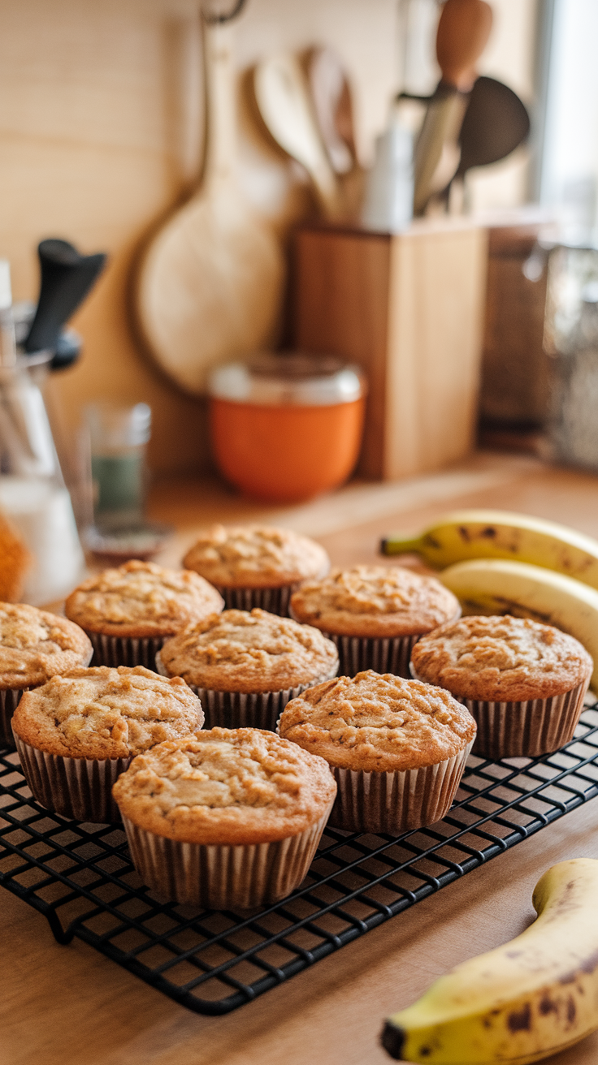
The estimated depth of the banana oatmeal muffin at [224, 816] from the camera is 58.1cm.
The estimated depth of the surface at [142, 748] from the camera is 62.0cm.
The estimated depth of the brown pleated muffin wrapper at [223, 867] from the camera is 58.0cm.
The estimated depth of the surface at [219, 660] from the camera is 67.0cm.
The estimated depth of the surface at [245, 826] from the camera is 57.8cm.
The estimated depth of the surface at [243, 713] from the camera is 66.8cm.
